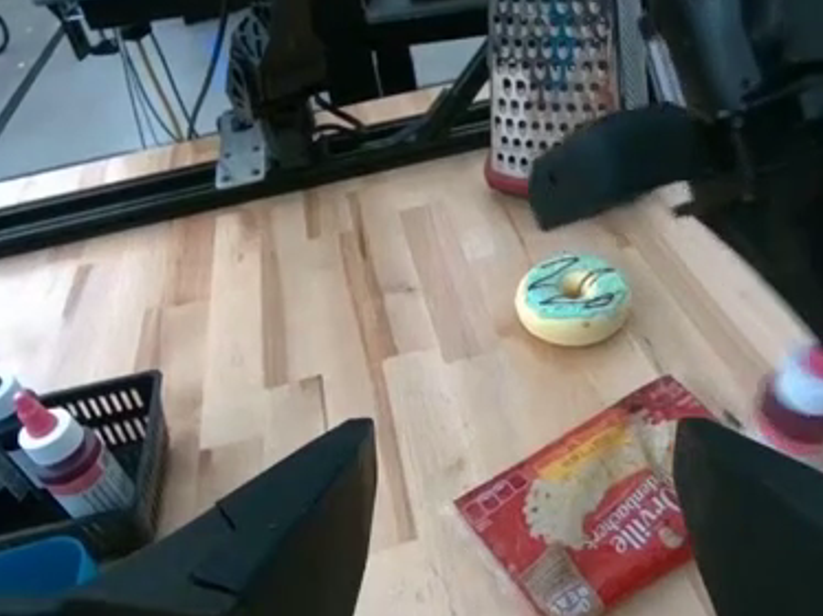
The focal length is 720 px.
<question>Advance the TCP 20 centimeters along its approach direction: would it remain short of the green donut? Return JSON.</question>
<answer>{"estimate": true}</answer>
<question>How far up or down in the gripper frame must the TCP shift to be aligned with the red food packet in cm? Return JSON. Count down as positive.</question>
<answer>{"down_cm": 17.3}</answer>
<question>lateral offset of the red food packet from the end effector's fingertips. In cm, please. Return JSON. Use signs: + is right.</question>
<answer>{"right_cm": 6.4}</answer>
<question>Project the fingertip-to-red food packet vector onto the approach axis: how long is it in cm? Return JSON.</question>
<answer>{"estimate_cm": 23.0}</answer>
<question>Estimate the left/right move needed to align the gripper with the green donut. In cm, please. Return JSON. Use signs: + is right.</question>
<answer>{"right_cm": 6.7}</answer>
